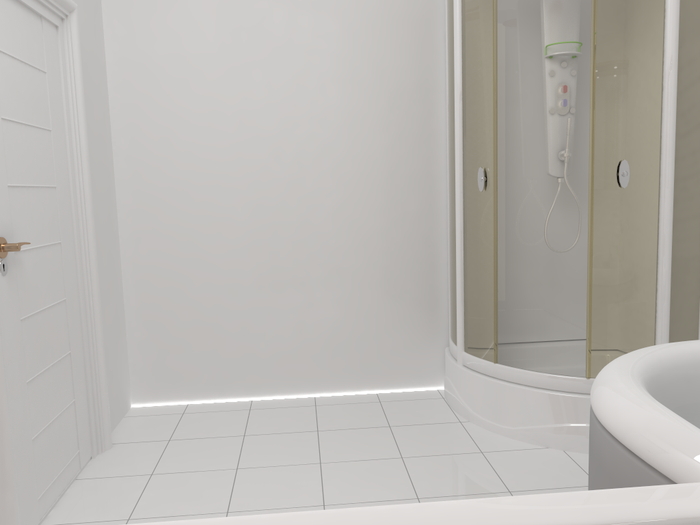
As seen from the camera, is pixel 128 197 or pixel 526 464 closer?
pixel 526 464

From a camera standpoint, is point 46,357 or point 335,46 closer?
point 46,357

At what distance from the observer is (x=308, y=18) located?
3027 mm

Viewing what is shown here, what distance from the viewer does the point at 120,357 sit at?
3.01 metres

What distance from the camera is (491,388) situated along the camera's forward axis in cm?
269

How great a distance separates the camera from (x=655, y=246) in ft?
7.76

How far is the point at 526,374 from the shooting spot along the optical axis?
2.58 meters

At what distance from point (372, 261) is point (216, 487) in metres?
1.40

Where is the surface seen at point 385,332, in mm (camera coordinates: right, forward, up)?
(192, 3246, -375)

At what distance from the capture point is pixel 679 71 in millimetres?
2298

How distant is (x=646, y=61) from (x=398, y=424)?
6.02 ft

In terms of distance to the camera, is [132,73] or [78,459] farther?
[132,73]

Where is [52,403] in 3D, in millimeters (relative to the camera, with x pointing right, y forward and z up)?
(-1070, 2183, -508)

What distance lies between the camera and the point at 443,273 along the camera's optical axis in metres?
3.23

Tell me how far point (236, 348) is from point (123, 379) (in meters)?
0.57

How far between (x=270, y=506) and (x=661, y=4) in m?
2.32

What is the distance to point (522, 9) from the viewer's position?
10.1 ft

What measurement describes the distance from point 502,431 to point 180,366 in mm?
1650

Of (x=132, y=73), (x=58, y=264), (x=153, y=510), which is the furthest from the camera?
(x=132, y=73)

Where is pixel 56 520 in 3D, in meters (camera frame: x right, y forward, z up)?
(-1.00, 2.07, -0.88)

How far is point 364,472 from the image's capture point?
2359 millimetres

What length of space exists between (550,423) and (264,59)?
216 centimetres

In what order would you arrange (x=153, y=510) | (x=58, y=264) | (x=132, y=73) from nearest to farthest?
1. (x=153, y=510)
2. (x=58, y=264)
3. (x=132, y=73)
